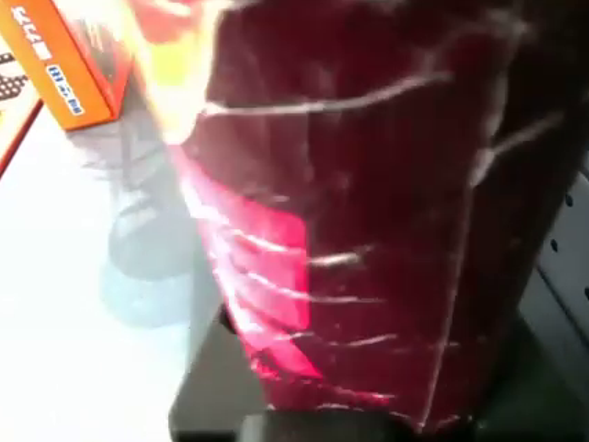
Let me know the depth of the spot at pixel (152, 326).
Answer:
8.2 inches
please estimate depth for the spot at pixel (33, 148)
Answer:
12.5 inches
If I drew a straight line from the spot at pixel (33, 148) to the spot at pixel (100, 256), how long would it be?
Answer:
5.1 inches
Could you check if the spot at pixel (32, 177) is closer to the camera than 6 inches? (yes/no)
Answer:
No
How far is the spot at pixel (184, 294) from where the picture was taken?
Answer:
8.5 inches
Estimate how far from the lens the spot at pixel (100, 256) is.
Answer:
9.5 inches
Tell me the distance from the viewpoint to the spot at pixel (46, 249).
Answer:
9.7 inches
